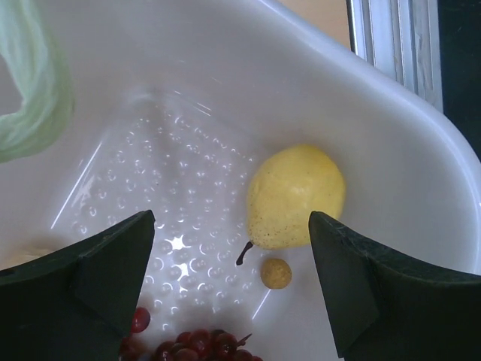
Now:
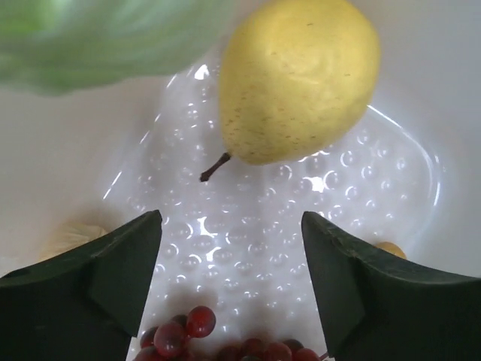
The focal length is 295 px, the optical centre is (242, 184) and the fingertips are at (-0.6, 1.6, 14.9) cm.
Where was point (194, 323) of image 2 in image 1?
[133, 320]
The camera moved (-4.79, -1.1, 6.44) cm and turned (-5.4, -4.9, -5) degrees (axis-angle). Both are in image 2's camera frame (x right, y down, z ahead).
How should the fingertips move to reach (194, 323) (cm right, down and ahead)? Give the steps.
Same point in image 1: (133, 320)
Lens distortion: small
Corrected for the turn = (133, 320) rotated by (5.4, 4.9, 5) degrees = (155, 276)
Disparity in y = 276 - 323 = -47 px
Pixels from centre = 276 - 184 = 92 px
Depth = (focal length * move down - pixels from centre * move ahead) / disparity = (295 * (-1.1) - 92 * 6.44) / (-47) = (-324.5 - 592.48) / (-47) = -916.98 / (-47) = 19.5 cm
Right of the camera = (x - centre x) * depth / focal length = (194 - 242) * 19.5 / 295 = -3.2 cm
Down from the camera = (y - centre y) * depth / focal length = (323 - 184) * 19.5 / 295 = 9.2 cm
Offset = (right, down, depth) - fingertips = (-3.2, 9.2, 19.5) - (-0.6, 1.6, 14.9) = (-2.6, 7.6, 4.6) cm
Is that point where the fingertips would close? no
